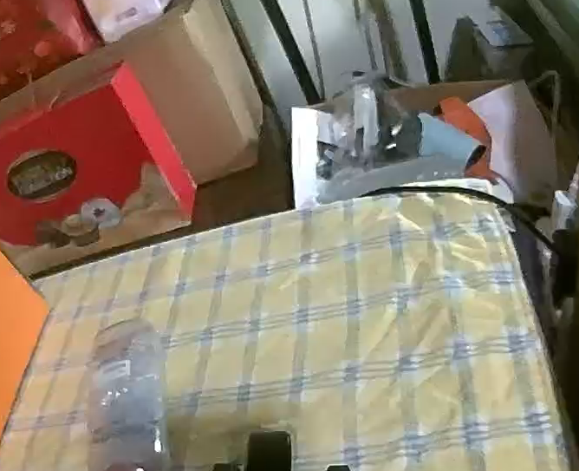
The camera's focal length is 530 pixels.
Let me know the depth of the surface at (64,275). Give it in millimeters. Approximately 421 mm.
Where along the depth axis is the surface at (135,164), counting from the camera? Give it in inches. 27.1 in from the camera.
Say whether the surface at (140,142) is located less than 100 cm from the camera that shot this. yes
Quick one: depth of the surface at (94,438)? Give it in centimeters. Depth: 25.6 cm.
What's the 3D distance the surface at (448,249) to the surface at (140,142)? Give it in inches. They're about 18.7 in apart.
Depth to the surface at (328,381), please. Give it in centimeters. It's about 26.5 cm away.
